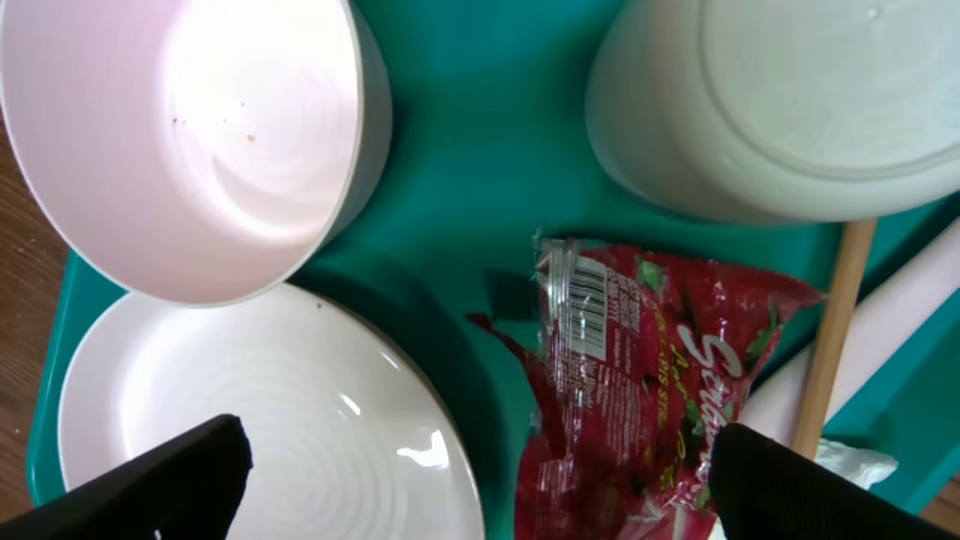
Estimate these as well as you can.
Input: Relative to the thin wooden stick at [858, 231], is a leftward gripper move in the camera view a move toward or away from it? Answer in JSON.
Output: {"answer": "away from"}
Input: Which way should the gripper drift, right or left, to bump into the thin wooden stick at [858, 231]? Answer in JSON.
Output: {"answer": "right"}
